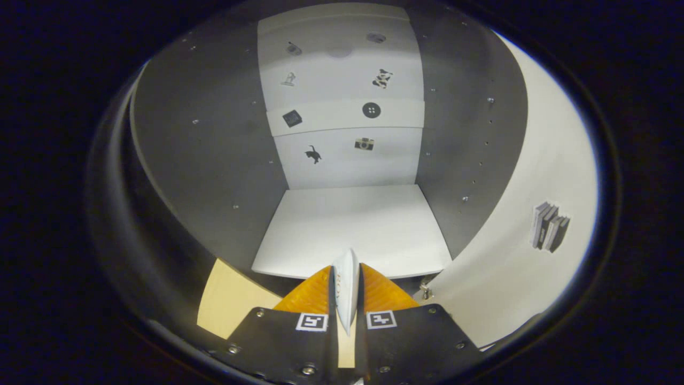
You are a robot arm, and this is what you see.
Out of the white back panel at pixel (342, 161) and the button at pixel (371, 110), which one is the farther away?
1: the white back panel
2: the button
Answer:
1
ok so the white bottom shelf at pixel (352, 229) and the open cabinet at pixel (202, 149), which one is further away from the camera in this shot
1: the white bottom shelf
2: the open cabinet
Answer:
1
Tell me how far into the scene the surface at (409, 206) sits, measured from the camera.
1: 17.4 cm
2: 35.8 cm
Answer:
2
